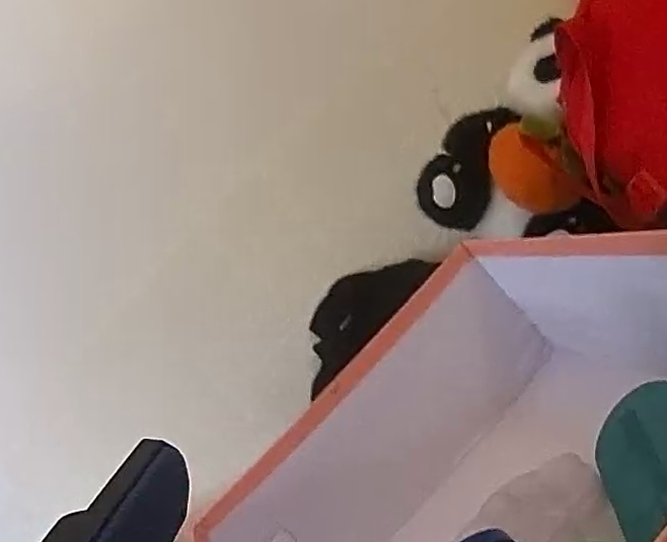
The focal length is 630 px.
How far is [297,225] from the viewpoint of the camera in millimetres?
785

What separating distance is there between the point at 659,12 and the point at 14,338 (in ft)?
2.78

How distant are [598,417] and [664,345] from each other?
3.24 inches

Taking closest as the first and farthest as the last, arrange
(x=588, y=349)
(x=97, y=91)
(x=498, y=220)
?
(x=588, y=349), (x=498, y=220), (x=97, y=91)

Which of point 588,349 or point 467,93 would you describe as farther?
point 467,93

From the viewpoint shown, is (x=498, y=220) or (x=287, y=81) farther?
(x=287, y=81)

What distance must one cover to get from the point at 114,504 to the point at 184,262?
0.72m

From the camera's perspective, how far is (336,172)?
0.78 m

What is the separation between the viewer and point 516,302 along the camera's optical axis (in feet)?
1.58

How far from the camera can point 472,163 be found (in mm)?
639

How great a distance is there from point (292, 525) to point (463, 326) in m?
0.21

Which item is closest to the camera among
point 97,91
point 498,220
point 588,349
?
point 588,349

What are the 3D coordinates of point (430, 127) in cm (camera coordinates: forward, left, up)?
(77.0, -12.0, 18.3)

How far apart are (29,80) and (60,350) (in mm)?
362

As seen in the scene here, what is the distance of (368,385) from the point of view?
0.46 m

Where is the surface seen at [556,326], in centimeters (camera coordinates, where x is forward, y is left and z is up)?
(45.6, -17.0, -4.3)

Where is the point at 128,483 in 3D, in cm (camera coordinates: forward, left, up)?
(9.0, 3.3, -3.3)

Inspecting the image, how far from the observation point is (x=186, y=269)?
0.79 meters

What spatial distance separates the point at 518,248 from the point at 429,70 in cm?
42.4

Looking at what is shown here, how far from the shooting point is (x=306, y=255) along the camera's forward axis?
791mm

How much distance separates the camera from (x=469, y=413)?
48.4 cm

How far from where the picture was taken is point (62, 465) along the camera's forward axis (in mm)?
823
